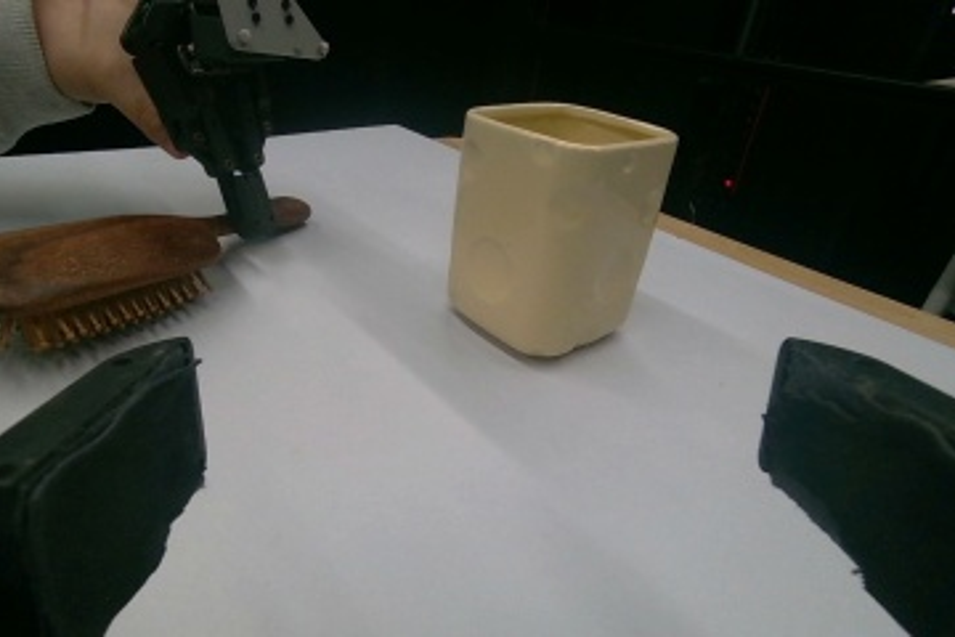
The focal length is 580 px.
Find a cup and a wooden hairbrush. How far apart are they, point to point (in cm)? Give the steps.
Cup: at (563, 163), depth ≈ 23.8 cm
Wooden hairbrush: at (75, 280), depth ≈ 25.9 cm
Gap across the image ≈ 22.1 cm
Depth gap = 25.9 - 23.8 = 2.1 cm
Distance = √(gap across the image² + depth gap²) = √(22.1² + 2.1²) = 22.2 cm
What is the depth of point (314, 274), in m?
0.362
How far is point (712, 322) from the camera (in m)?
0.346
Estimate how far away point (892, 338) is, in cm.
34.9
